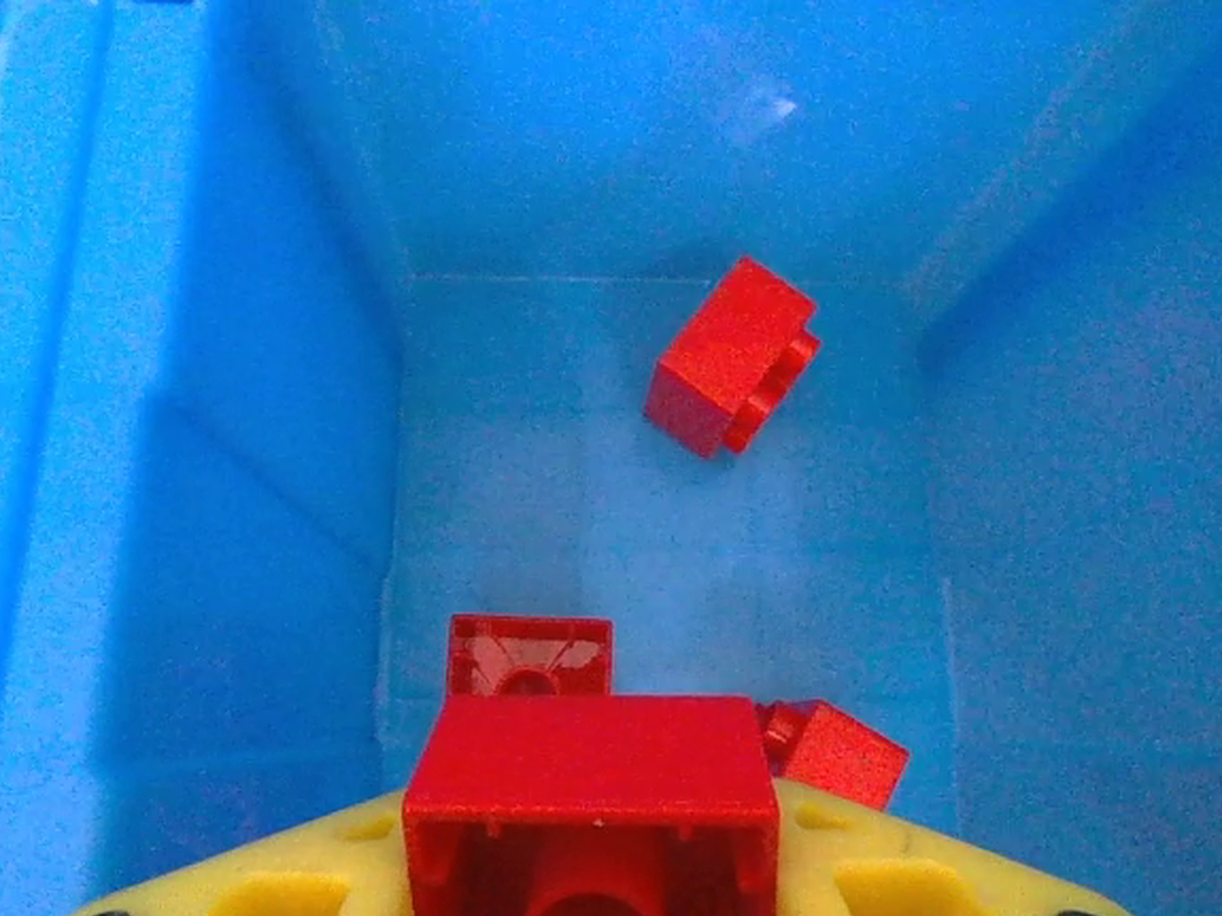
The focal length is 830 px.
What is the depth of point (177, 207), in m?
0.087
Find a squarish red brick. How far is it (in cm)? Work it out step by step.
Location: (587, 791)
Opposite edges: (406, 856), (776, 856)
Span in the image = 776 - 406 = 370 px
Actual span: about 3.0 cm
Depth = focal length * actual span / span in the image = 830 * 3.0 / 370 = 6.7 cm
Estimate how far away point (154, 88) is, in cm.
8.9
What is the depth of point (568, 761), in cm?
7.4
